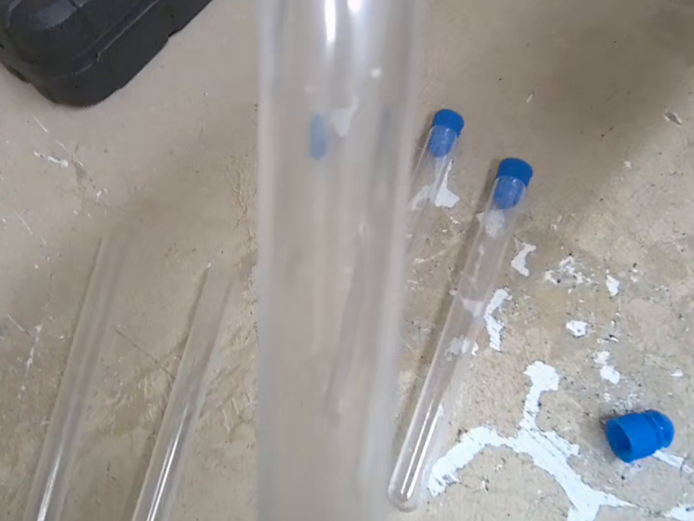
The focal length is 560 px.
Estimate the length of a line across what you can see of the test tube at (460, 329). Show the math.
Physical size ≈ 16.0 cm
Opposite edges: (400, 508), (519, 159)
Size in pixels = √((519 − 400)² + (508 − 159)²) = 369 px
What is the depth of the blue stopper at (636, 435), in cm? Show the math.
Physical size ≈ 2.4 cm
Opposite edges: (610, 444), (672, 424)
Size in pixels = √((672 − 610)² + (444 − 424)²) = 65 px
Depth = focal length × physical size ÷ size in pixels = 560 × 2.4 ÷ 65 = 20.7 cm
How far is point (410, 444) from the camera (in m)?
0.235
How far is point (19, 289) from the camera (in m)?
0.294
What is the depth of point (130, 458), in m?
0.247
